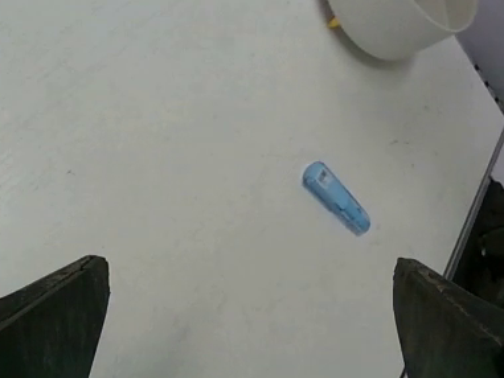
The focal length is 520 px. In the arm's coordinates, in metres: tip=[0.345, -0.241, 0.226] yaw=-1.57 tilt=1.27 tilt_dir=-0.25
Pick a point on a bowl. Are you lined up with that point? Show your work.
Bowl: at (376, 0)
Where the gripper would land if lowered vertically: (41, 319)
Gap right in the image ≈ 0.233 m
Gap up in the image ≈ 0.295 m
Image right, in the arm's axes = (cos(yaw), sin(yaw)) = (cos(-1.57), sin(-1.57)) = (0.001, -1.000)
Image up, in the arm's axes = (-sin(yaw), cos(yaw)) = (1.000, 0.001)
Move = gap right × image right + gap up × image up = 0.233 × (0.001, -1.000) + 0.295 × (1.000, 0.001) = (0.295, -0.233) m
New position = tip + move = (0.345, -0.241) + (0.295, -0.233) = (0.640, -0.474) m
Length of the move = √(0.295² + (-0.233)²) = 0.376 m
Lined up (within 0.02 m)? 0.376 ≥ 0.02, so no
